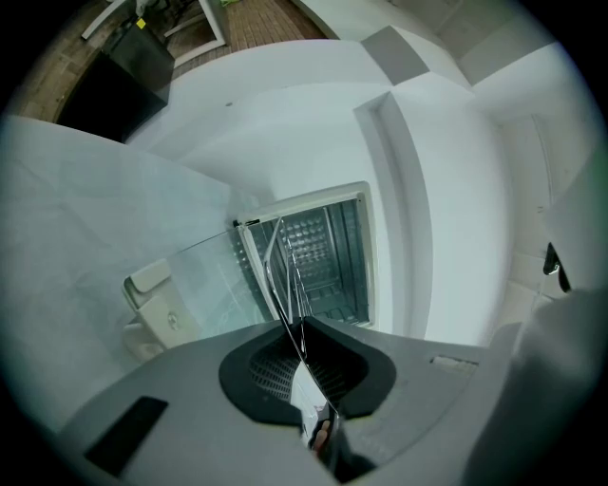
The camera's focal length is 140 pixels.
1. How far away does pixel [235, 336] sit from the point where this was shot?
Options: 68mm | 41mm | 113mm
68mm
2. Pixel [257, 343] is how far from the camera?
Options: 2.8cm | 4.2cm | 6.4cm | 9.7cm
6.4cm
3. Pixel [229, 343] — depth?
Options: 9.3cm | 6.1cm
6.1cm
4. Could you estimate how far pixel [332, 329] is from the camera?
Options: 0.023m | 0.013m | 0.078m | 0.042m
0.078m
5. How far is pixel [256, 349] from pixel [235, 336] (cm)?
1.8cm
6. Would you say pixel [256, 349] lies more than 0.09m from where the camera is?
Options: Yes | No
No
